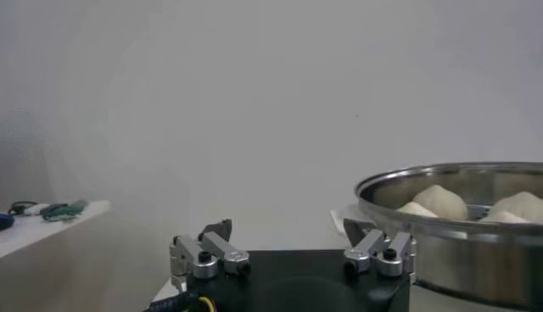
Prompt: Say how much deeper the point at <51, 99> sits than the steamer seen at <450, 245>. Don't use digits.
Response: forty-four centimetres

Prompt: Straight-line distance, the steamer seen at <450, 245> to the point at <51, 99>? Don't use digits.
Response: eighty-six centimetres

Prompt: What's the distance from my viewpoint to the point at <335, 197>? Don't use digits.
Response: sixty-seven centimetres

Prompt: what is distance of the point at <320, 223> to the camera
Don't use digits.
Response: sixty-nine centimetres

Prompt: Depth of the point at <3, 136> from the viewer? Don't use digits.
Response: seventy centimetres

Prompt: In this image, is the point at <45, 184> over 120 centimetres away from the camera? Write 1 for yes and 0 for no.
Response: 0

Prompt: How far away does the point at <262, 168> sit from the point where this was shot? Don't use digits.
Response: sixty-eight centimetres

